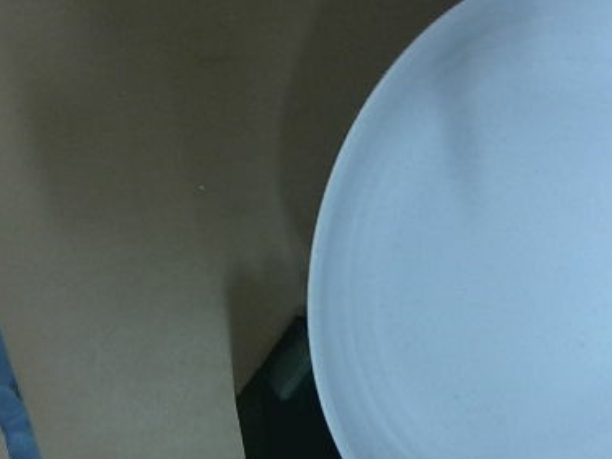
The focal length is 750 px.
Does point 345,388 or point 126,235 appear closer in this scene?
point 345,388

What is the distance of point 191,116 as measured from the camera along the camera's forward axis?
247 mm

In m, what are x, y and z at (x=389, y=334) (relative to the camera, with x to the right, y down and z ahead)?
(0.027, 0.034, 0.242)

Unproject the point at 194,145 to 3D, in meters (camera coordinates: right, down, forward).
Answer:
(-0.036, -0.027, 0.249)

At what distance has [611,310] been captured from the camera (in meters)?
0.27

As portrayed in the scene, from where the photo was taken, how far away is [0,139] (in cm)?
23.9

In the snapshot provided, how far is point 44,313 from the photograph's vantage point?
25.5 centimetres

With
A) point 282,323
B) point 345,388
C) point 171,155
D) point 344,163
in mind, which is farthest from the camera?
point 282,323

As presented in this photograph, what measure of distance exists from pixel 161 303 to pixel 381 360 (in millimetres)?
78

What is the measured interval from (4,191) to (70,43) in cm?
5.1

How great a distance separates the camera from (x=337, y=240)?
21.4 cm

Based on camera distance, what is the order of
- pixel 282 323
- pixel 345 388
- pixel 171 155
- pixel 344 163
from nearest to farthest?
pixel 344 163, pixel 345 388, pixel 171 155, pixel 282 323

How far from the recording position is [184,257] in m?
0.26

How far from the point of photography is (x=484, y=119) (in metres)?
0.24

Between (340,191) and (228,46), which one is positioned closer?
(340,191)

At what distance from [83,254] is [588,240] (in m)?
0.17

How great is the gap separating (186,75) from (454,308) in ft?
0.38

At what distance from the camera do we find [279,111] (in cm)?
25.1

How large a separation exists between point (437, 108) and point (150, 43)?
9.1cm

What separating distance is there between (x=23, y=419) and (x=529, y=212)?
187 mm

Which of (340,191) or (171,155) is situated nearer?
(340,191)

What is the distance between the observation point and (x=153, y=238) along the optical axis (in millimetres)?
255

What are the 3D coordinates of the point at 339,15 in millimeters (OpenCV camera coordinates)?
(11, -69, 247)
